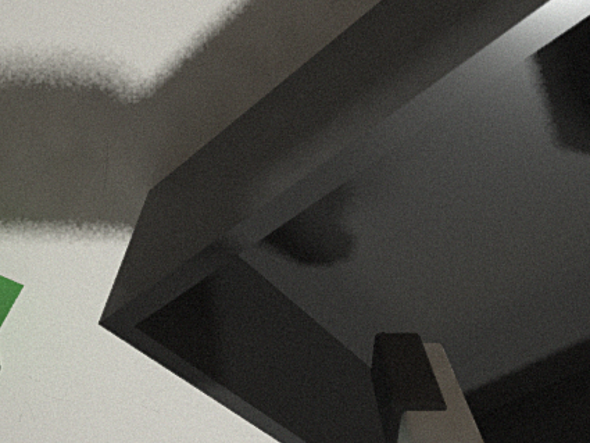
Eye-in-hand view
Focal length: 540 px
Operator: Of the two, the spot at pixel (537, 138) and the spot at pixel (85, 281), which one is farther back?
Robot: spot at pixel (85, 281)
Operator: Tell me if the spot at pixel (524, 93) is farther away than the spot at pixel (497, 52). Reply YES or NO.
Robot: YES
Operator: I need to know which of the spot at pixel (211, 85) and the spot at pixel (482, 307) is farther from the camera.
Robot: spot at pixel (482, 307)
Operator: Estimate the true distance between the spot at pixel (537, 138) and the spot at pixel (85, 281). (Unit: centimeters) Leave out the unit.
Robot: 12.1
Operator: What is the distance between the camera and the spot at pixel (572, 139), in centimeters? Leave out the unit.
Robot: 12.2
Operator: I'd like to know the distance between the spot at pixel (524, 93) and the spot at pixel (572, 139). (Unit: centimeters) Leave out the unit.
Robot: 1.7
